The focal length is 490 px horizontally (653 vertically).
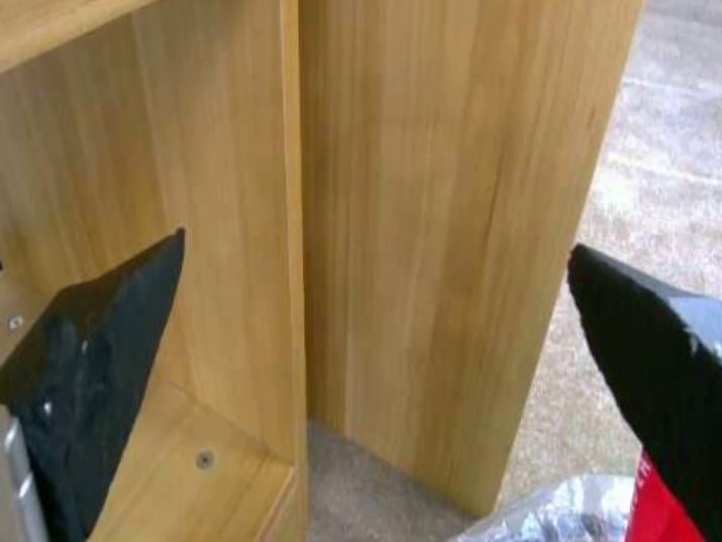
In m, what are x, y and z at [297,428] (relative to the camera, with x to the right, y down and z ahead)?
(-0.052, 0.095, 0.396)

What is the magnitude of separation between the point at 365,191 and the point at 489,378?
160 millimetres

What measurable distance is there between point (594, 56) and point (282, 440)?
30.3cm

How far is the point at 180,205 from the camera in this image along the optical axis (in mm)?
357

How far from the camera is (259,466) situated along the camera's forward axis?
403 millimetres

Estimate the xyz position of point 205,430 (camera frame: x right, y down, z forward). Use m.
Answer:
(-0.134, 0.103, 0.418)

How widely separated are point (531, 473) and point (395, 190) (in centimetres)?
32.4

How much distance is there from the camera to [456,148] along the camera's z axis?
351 mm

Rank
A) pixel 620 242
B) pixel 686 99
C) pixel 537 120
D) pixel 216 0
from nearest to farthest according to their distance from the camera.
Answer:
1. pixel 216 0
2. pixel 537 120
3. pixel 620 242
4. pixel 686 99

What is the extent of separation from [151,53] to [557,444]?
52.6 centimetres

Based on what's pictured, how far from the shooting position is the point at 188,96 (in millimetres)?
305

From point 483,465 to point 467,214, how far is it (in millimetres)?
199

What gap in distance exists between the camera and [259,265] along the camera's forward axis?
340 mm

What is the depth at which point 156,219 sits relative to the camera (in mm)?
378

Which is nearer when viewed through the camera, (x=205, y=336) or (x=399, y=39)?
(x=399, y=39)

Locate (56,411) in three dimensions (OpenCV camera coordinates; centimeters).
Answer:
(-4.8, 1.7, 7.5)

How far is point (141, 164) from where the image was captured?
35.6 cm

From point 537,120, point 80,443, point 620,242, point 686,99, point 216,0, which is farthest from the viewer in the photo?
point 686,99

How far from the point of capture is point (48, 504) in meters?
0.08

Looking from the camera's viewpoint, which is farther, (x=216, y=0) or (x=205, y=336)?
(x=205, y=336)

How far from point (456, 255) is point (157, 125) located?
9.16 inches

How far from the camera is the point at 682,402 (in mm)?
92

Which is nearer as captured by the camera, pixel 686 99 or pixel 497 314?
pixel 497 314
